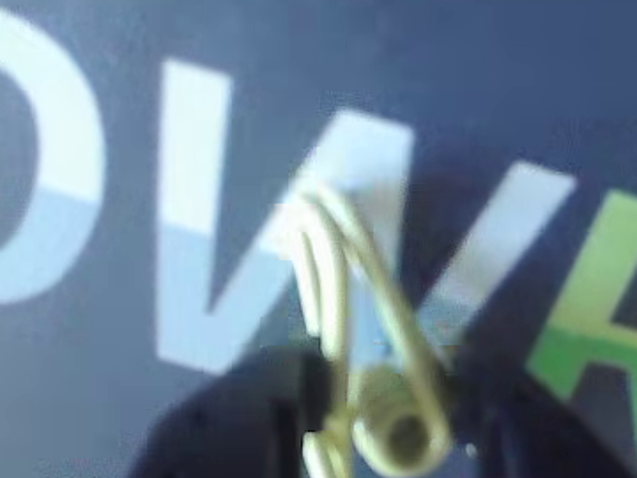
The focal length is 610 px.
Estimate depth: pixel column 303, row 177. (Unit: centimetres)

Roughly 10.7 cm from the viewpoint.

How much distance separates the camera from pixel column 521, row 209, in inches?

The camera is 4.3 in from pixel column 521, row 209.

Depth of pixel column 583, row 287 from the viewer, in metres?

Approximately 0.118 m.

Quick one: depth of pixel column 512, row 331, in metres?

0.123 m.

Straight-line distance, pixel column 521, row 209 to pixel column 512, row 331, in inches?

I get 1.1 in.

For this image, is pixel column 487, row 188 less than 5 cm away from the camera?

No

